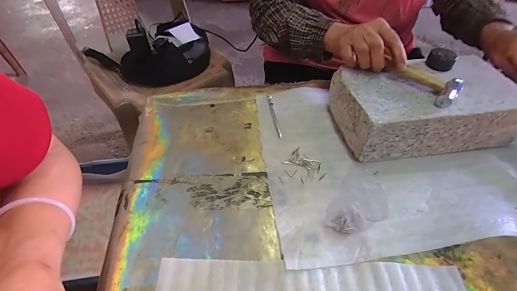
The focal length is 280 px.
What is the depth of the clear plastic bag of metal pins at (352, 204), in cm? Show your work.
Edge pixels: (356, 167), (356, 233)
Actual size ≈ 7.1 cm
Size in the image = 233 − 167 = 66 px
Distance = focal length × actual size ÷ size in the image = 280 × 7.1 ÷ 66 = 30.1 cm
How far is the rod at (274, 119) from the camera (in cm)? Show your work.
Edge pixels: (268, 94), (279, 138)
Actual size ≈ 7.6 cm
Size in the image = √((279 − 268)² + (138 − 94)²) = 45 px
Distance = focal length × actual size ÷ size in the image = 280 × 7.6 ÷ 45 = 47.3 cm
